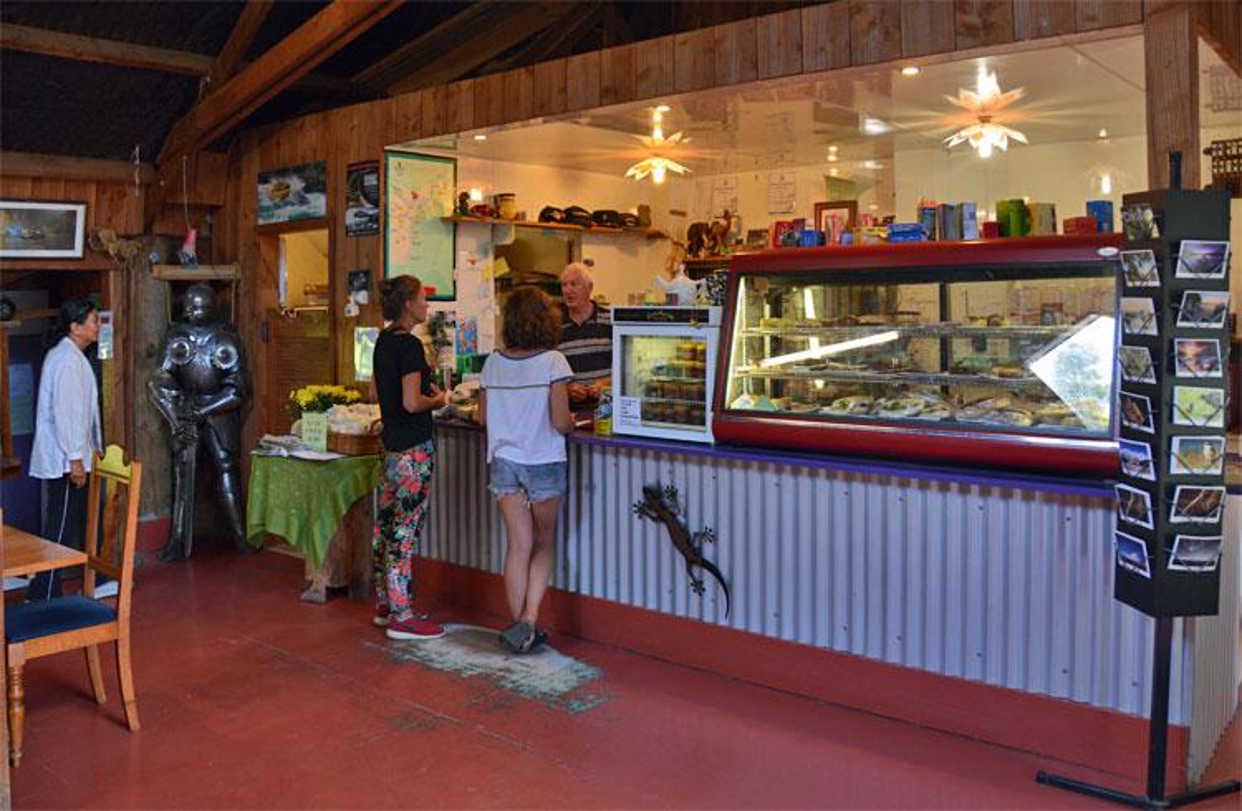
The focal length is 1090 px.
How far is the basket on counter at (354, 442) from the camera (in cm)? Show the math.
Endpoints: (327, 443), (380, 444)
True span: about 29.9 cm
Span in pixels = sqrt((380 - 327)^2 + (444 - 443)^2) = 53 px
Depth = focal length * true span / span in pixels = 1090 * 29.9 / 53 = 614.9 cm
